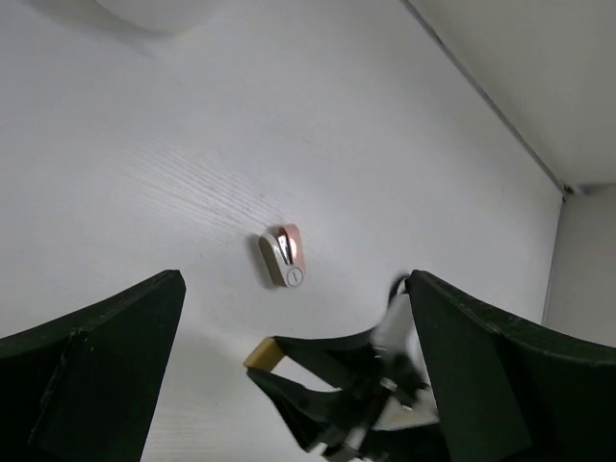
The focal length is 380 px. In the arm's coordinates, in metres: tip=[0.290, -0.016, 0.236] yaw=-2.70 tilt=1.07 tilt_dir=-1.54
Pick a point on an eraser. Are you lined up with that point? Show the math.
Eraser: at (261, 353)
Spot straight below the gripper: (151, 264)
Gap right in the image ~ 0.075 m
Gap up in the image ~ -0.076 m
Image right, in the arm's axes = (cos(yaw), sin(yaw)) = (cos(-2.70), sin(-2.70)) = (-0.904, -0.427)
Image up, in the arm's axes = (-sin(yaw), cos(yaw)) = (0.427, -0.904)
Move = gap right * image right + gap up * image up = 0.075 * (-0.904, -0.427) + (-0.076) * (0.427, -0.904) = (-0.100, 0.037) m
Target = tip + move = (0.290, -0.016) + (-0.100, 0.037) = (0.190, 0.021) m
Length of the move = sqrt((-0.100)**2 + 0.037**2) = 0.107 m
Lined up (within 0.02 m)? 0.107 >= 0.02, so no
